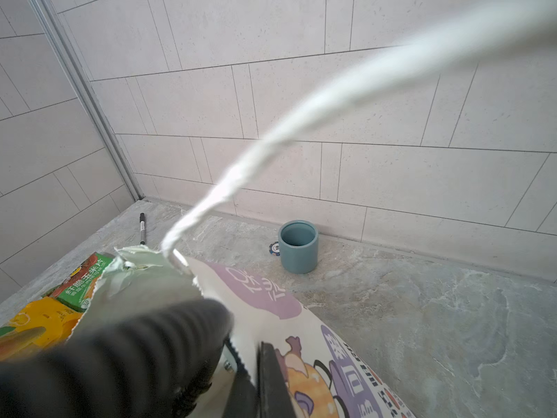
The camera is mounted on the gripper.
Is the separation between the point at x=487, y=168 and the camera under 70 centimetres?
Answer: Yes.
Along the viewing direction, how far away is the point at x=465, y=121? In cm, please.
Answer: About 37.5 centimetres.
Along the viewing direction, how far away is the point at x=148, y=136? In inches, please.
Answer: I'd say 25.1 inches.
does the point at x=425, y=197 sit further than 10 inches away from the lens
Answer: Yes.
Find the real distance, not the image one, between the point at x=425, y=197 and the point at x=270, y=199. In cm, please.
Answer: About 32.0 centimetres.
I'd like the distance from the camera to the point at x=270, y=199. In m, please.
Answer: 0.594 metres from the camera.
